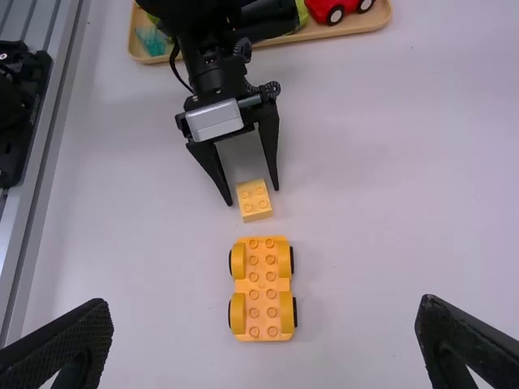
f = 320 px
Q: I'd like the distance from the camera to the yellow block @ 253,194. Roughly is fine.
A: ~33 centimeters
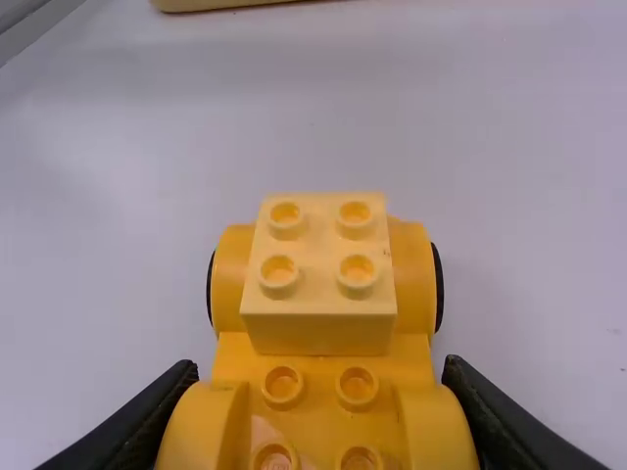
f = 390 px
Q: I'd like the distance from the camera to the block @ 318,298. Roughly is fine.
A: ~8 centimeters
